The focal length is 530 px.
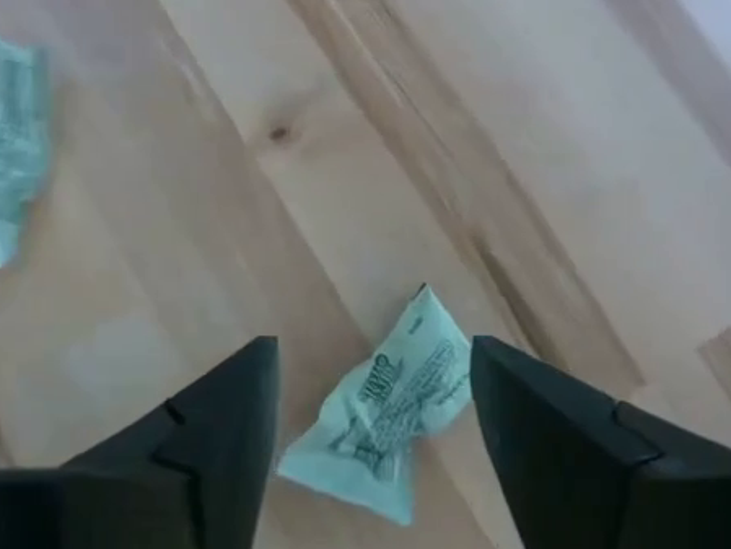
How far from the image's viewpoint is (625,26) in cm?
16.0

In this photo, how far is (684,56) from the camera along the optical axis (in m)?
0.160

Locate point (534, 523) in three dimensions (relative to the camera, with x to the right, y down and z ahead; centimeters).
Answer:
(2.7, 3.9, 8.6)

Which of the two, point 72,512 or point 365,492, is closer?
point 72,512

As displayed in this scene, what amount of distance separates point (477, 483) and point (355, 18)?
134 millimetres

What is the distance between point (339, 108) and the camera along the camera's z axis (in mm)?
151

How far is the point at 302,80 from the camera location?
0.151 m

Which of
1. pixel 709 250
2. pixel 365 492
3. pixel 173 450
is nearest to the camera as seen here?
pixel 173 450

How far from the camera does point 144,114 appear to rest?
147mm

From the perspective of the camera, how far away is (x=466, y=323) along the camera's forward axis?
0.145 metres

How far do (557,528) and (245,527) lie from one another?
0.046 m

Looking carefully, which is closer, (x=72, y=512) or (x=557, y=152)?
(x=72, y=512)

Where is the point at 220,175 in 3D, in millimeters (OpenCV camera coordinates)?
(-40, -28, 146)

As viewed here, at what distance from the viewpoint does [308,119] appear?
0.492 feet

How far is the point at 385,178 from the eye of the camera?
0.490ft

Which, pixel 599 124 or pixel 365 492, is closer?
pixel 365 492

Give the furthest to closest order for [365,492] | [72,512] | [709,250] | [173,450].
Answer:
[709,250]
[365,492]
[173,450]
[72,512]

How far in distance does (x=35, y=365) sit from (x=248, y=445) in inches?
3.57

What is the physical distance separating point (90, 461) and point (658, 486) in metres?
0.063

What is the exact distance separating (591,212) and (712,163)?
39mm

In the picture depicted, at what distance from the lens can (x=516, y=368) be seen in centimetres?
9.3

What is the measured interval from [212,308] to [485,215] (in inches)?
3.12

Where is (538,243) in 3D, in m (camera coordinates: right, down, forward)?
(0.047, -0.009, 0.150)
